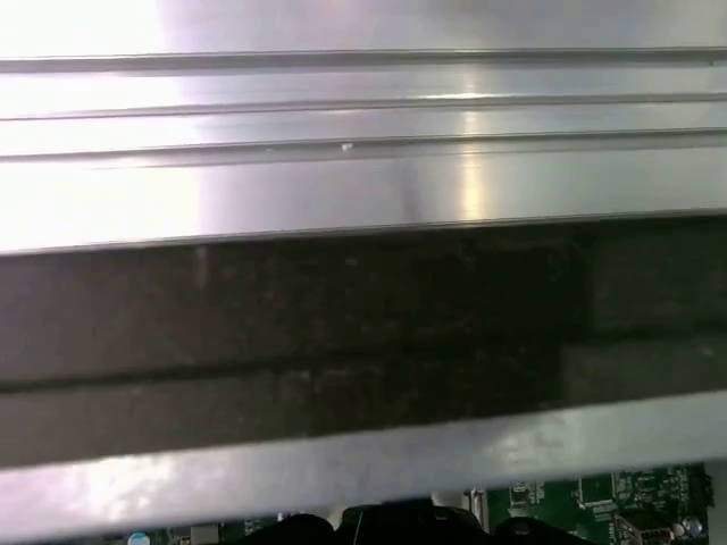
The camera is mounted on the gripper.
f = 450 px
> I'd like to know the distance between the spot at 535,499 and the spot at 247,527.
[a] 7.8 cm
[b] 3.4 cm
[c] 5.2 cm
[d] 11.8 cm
[d]
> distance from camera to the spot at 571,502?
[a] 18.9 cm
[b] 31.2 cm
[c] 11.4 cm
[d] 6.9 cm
[a]
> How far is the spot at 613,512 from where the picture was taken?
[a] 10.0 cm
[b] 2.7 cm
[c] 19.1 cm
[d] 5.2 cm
[c]
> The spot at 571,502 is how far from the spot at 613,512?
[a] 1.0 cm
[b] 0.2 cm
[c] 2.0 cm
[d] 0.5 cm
[c]
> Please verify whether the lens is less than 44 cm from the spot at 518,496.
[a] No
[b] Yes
[b]
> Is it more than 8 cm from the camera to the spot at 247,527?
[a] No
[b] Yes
[b]
